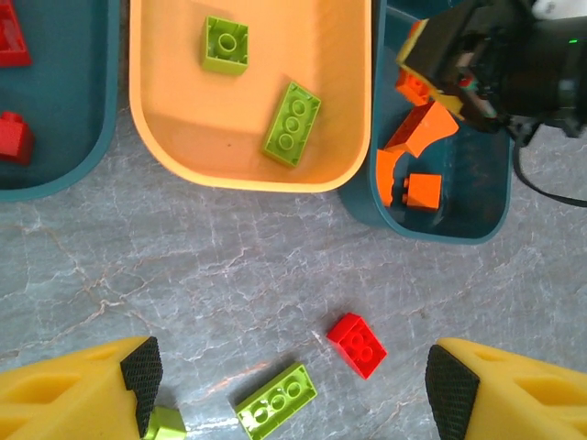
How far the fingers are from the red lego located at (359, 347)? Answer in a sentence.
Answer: It measures 0.240m.
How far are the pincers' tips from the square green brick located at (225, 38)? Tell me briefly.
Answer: Around 0.246m, I'd say.
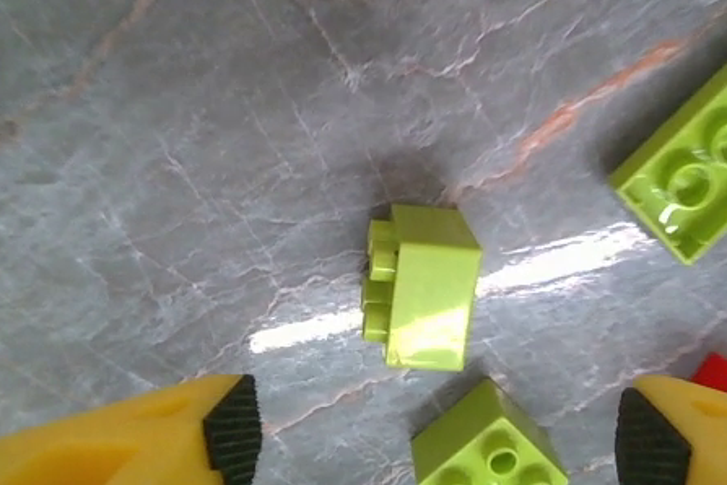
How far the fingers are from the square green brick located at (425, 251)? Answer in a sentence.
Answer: It measures 0.054m.
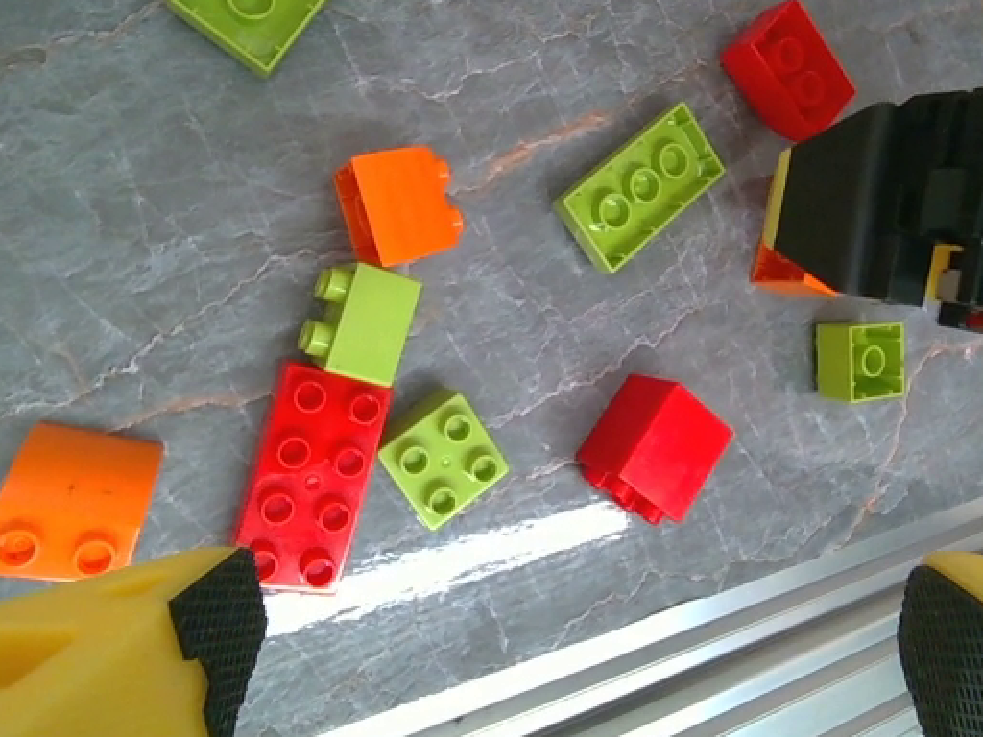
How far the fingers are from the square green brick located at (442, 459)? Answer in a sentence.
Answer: It measures 0.146m.
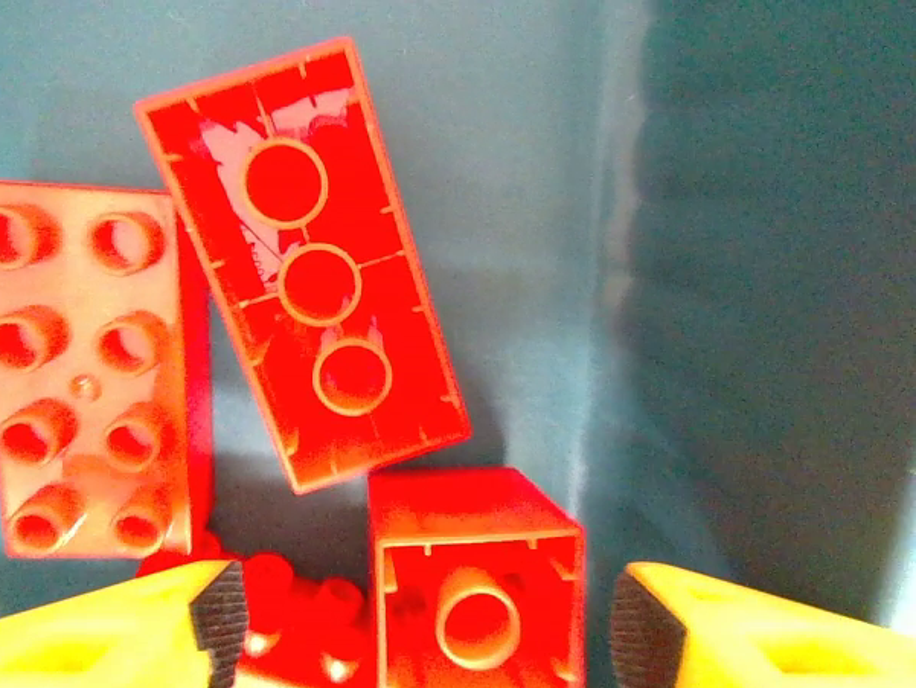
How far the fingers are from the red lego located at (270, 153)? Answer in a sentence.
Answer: It measures 0.069m.
